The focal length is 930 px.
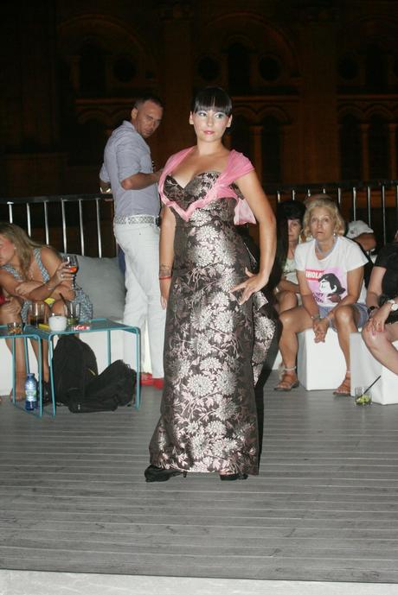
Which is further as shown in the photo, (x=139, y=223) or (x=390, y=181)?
(x=390, y=181)

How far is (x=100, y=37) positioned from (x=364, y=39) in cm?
785

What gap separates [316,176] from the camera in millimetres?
26562

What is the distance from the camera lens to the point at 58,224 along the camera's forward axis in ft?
62.4

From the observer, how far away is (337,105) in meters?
26.8

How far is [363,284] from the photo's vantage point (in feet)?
23.3

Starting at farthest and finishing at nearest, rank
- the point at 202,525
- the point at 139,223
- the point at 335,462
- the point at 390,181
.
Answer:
the point at 390,181 → the point at 139,223 → the point at 335,462 → the point at 202,525

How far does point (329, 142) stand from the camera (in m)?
26.4

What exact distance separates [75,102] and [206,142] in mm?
22029

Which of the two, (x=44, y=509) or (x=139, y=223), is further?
(x=139, y=223)

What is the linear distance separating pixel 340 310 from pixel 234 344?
219 centimetres

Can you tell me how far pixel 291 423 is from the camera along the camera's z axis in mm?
5566

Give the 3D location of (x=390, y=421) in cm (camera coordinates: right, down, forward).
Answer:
(115, 75, 554)

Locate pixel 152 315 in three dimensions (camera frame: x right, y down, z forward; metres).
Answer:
(-0.32, 0.13, 6.43)

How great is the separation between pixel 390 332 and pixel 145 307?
1.89m

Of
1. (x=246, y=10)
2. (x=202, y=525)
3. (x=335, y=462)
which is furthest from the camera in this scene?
(x=246, y=10)

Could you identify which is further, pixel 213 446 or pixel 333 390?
pixel 333 390

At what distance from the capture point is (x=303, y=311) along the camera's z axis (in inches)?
262

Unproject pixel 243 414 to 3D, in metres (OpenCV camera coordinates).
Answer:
(0.21, 0.56, 4.37)

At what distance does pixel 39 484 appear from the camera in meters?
4.41

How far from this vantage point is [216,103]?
13.8ft

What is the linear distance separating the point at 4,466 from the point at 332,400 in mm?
2403

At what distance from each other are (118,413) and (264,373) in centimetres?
156
